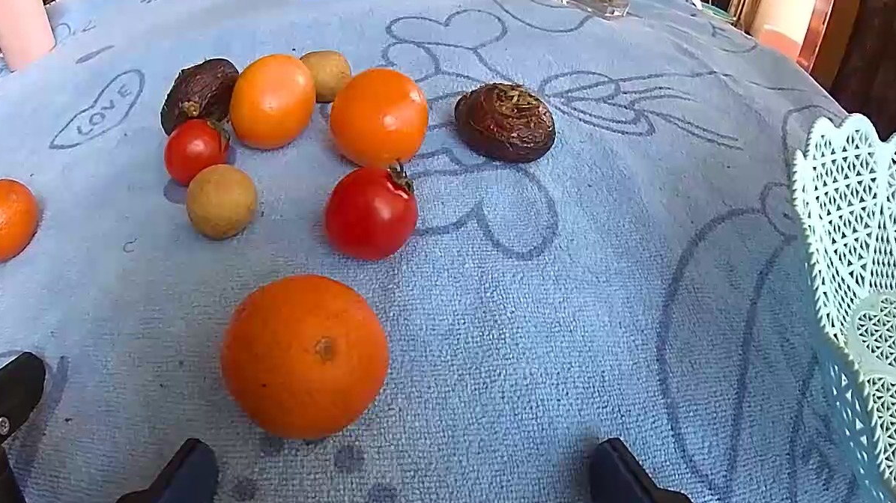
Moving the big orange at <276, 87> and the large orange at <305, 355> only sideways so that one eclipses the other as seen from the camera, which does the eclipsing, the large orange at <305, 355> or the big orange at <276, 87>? the large orange
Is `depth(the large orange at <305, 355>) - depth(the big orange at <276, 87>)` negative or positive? negative
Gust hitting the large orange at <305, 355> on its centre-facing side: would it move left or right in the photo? left
